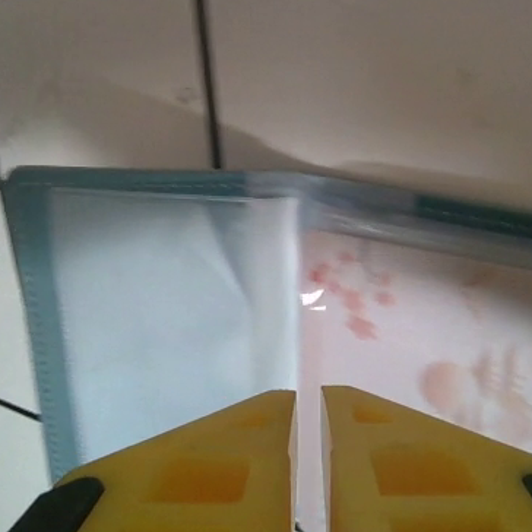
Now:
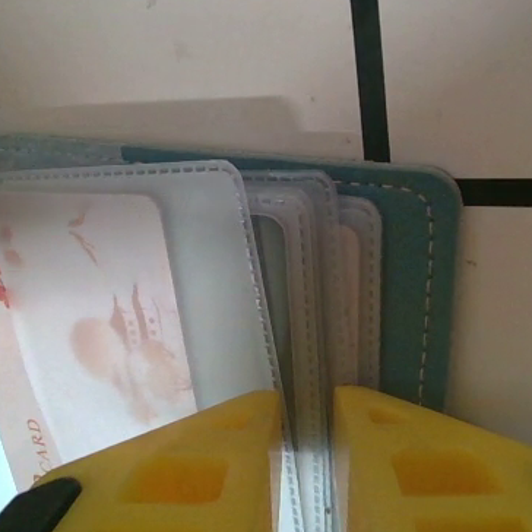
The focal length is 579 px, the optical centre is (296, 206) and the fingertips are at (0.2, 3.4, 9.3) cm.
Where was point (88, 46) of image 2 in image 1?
[394, 110]
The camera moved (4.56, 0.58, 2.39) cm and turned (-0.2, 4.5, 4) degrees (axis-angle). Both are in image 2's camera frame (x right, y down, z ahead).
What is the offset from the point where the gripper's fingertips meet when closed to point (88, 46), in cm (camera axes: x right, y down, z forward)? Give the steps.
In image 1: (394, 110)
Lens distortion: small
With the camera's turn undone = (394, 110) rotated by (0.2, -4.5, -4) degrees = (341, 104)
Shift in x = 341 - 88 = 253 px
Pixels from centre = 341 - 296 = 45 px
Depth = (focal length * move right - pixels from centre * move ahead) / shift = (579 * 4.56 - 45 * 2.39) / 253 = (2640.24 - 107.55) / 253 = 2532.69 / 253 = 10.0 cm
Right of the camera = (x - centre x) * depth / focal length = (88 - 296) * 10.0 / 579 = -3.6 cm
Down from the camera = (y - centre y) * depth / focal length = (46 - 206) * 10.0 / 579 = -2.8 cm
From the fingertips = (right, down, depth) - fingertips = (-3.6, -2.8, 10.0) - (0.2, 3.4, 9.3) = (-3.8, -6.2, 0.7) cm
Between the fingers? no
